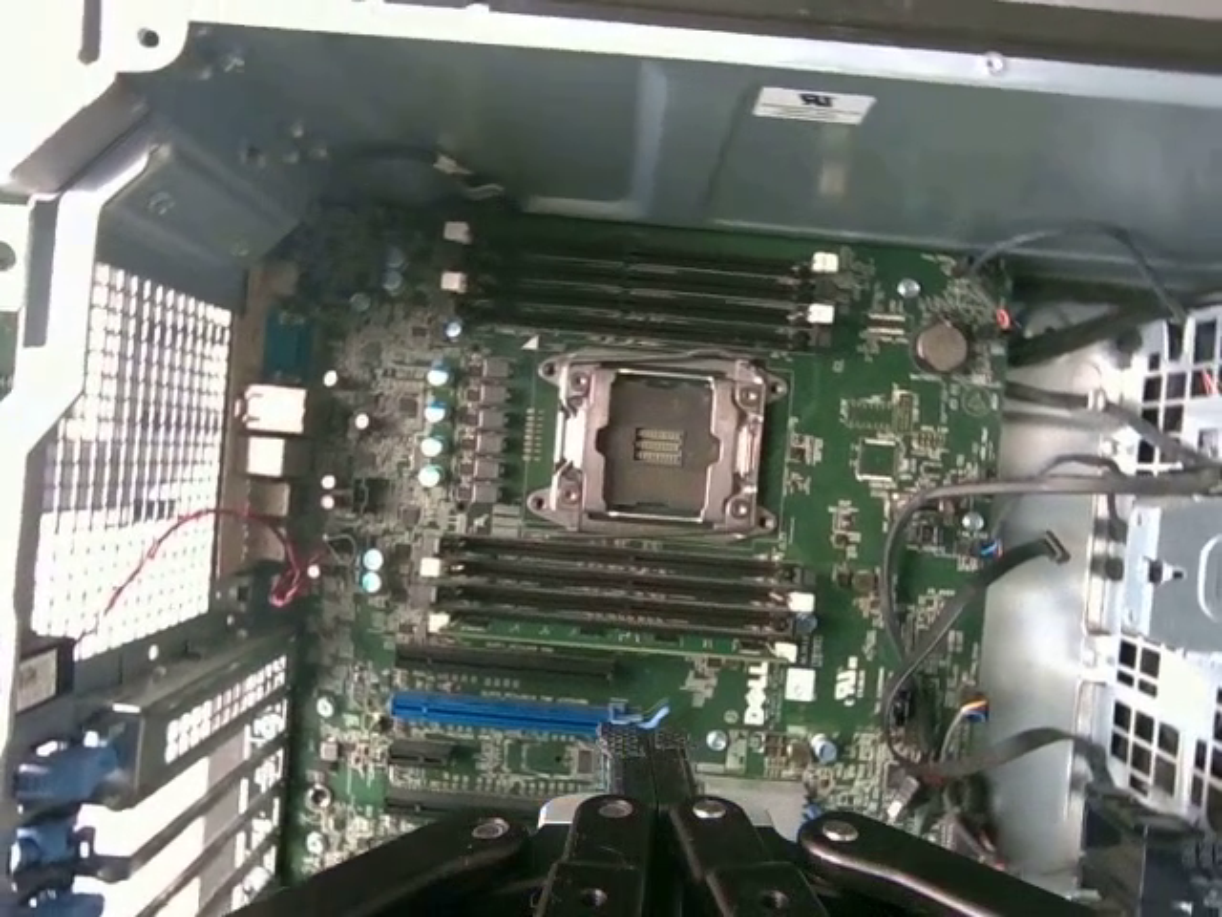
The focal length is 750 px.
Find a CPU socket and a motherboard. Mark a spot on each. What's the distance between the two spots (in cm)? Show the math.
CPU socket: pixel (659, 434), depth ≈ 31.3 cm
Motherboard: pixel (621, 453), depth ≈ 31.3 cm
Offset across the image ≈ 1.8 cm
Depth offset = 31.3 - 31.3 = 0.0 cm
Distance = √(offset across the image² + depth offset²) = √(1.8² + 0.0²) = 1.8 cm
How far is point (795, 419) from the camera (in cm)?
31.4
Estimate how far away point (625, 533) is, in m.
0.312
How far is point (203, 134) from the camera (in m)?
0.202
